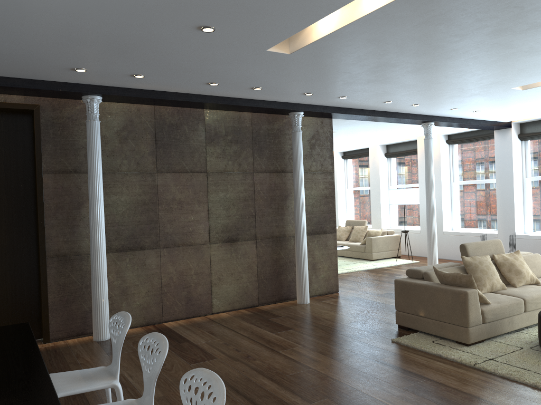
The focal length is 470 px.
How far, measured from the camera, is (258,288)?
7.00 m

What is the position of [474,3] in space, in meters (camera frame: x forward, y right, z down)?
(3.49, 1.52, -1.48)

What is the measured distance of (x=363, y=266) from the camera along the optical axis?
1044cm

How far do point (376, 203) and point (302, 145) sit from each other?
6.23 meters

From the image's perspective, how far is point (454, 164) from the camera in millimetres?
11318

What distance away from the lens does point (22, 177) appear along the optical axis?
5.60m

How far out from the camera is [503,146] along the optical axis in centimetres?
986

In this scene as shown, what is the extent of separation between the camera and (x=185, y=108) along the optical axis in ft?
21.1

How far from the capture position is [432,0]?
340 centimetres

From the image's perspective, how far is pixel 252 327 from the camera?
5.88m

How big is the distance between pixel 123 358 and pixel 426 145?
251 inches

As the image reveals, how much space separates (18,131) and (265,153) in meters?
3.29

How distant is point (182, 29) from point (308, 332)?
3.62 metres

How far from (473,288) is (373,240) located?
6.42m

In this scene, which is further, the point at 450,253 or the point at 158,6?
the point at 450,253

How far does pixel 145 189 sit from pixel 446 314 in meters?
3.94

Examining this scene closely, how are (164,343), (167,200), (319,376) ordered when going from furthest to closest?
(167,200) → (319,376) → (164,343)

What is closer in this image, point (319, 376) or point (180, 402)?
point (180, 402)

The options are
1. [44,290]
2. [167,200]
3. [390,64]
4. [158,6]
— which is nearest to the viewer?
[158,6]

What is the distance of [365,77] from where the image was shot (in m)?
5.53

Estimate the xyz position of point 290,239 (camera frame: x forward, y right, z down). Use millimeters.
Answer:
(7311, 317, 573)

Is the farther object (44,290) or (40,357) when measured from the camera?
(44,290)

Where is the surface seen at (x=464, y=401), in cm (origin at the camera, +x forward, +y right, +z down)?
(357, 148, 152)
